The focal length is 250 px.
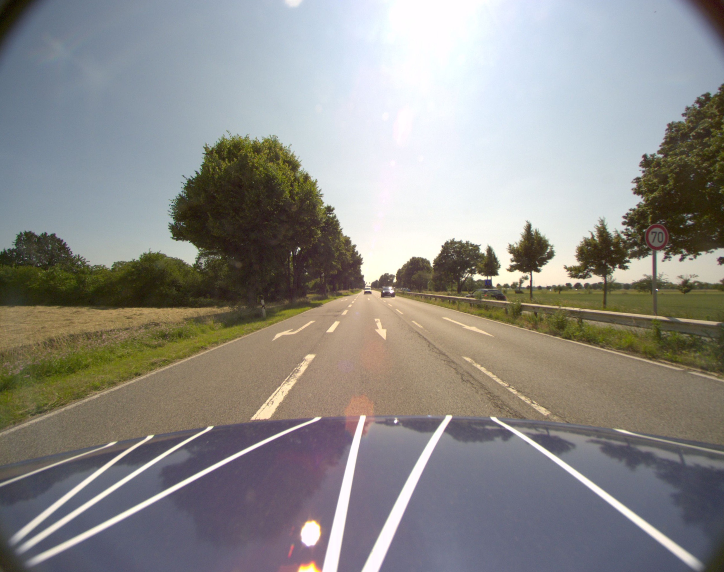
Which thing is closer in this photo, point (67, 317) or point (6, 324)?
point (6, 324)

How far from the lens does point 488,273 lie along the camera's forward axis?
42.9m

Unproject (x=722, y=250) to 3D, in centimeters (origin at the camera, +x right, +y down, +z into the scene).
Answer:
(2009, -215, 1423)

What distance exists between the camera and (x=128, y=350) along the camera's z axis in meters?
7.11

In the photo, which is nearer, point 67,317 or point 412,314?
point 412,314

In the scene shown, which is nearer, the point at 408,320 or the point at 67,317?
the point at 408,320

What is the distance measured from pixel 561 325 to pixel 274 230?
50.5ft

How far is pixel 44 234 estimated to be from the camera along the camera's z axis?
53325mm

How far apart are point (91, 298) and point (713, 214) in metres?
65.7

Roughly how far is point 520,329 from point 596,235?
23.2m

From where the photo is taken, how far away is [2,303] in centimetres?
4172

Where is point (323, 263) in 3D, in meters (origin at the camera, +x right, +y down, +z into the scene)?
(-4.79, -3.06, 30.30)

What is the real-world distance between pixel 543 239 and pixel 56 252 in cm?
9037

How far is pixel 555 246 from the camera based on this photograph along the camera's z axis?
31.6 meters

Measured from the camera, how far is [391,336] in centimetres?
860

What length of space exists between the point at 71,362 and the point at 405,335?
843cm

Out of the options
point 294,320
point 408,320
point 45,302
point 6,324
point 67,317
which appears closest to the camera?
point 408,320

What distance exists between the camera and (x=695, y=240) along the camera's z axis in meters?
14.4

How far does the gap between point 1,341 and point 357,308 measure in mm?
19123

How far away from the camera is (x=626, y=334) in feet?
21.4

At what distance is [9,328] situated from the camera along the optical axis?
56.9 feet

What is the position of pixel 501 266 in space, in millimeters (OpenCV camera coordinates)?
(23881, -3796, 44009)

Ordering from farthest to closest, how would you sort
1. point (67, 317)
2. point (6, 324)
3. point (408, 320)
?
point (67, 317)
point (6, 324)
point (408, 320)
